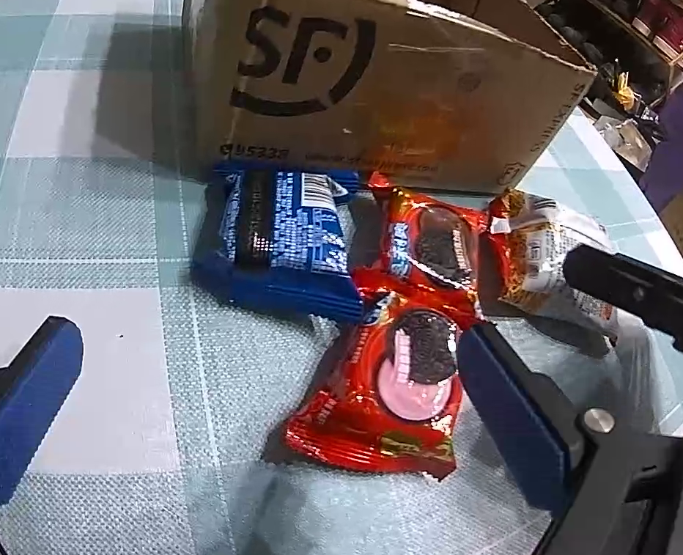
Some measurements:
Q: what depth is the spot at pixel (138, 251) at
A: ~17.5 cm
Q: what depth is the brown cardboard box at pixel (377, 77) at
A: ~17.3 cm
Q: what depth is the spot at pixel (107, 179) at
A: ~18.7 cm
Q: what depth is the spot at pixel (326, 371) at
A: ~17.9 cm
Q: what depth is the spot at pixel (408, 432) at
A: ~15.0 cm
